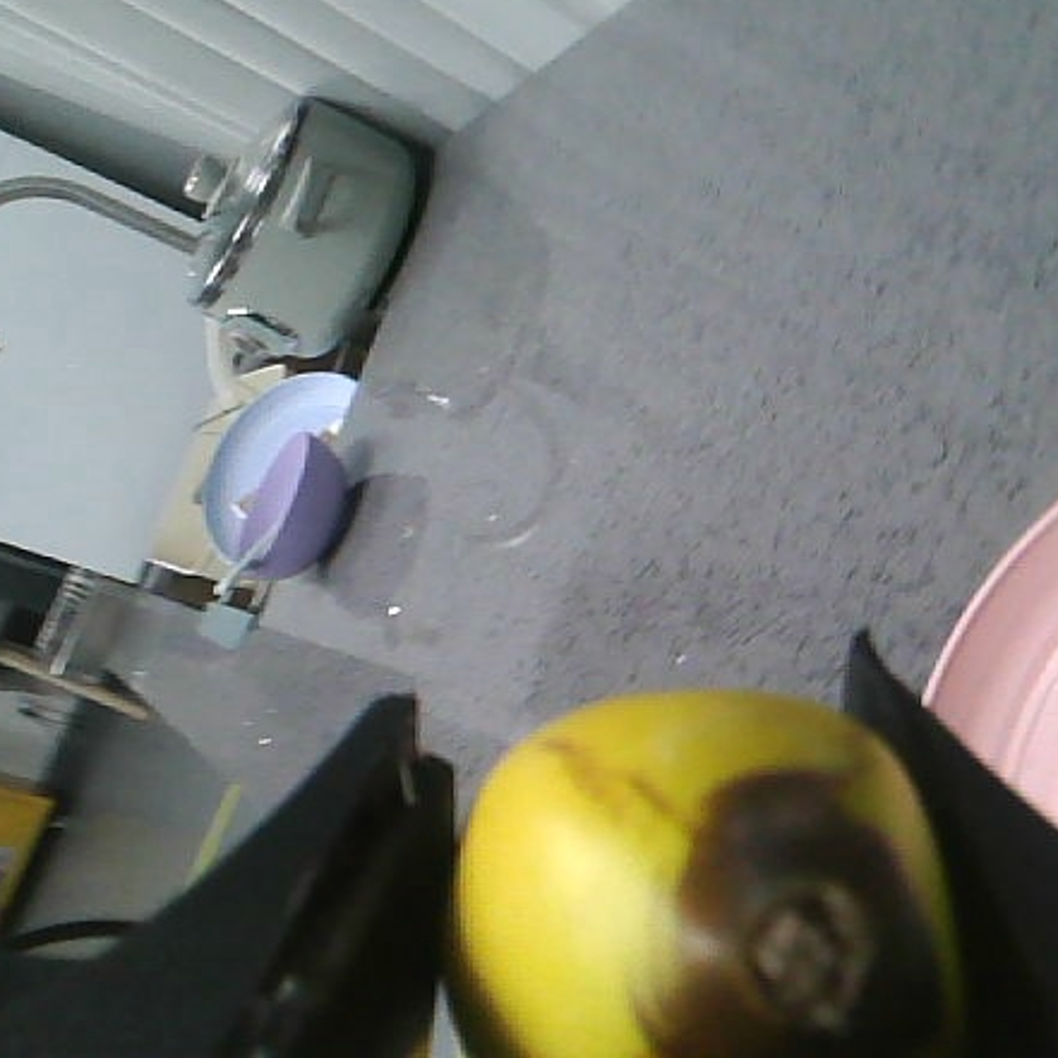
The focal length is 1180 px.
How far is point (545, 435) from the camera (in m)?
0.722
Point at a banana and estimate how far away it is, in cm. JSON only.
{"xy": [701, 872], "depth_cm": 7.4}
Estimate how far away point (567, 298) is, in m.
0.780
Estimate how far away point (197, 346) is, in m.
1.617
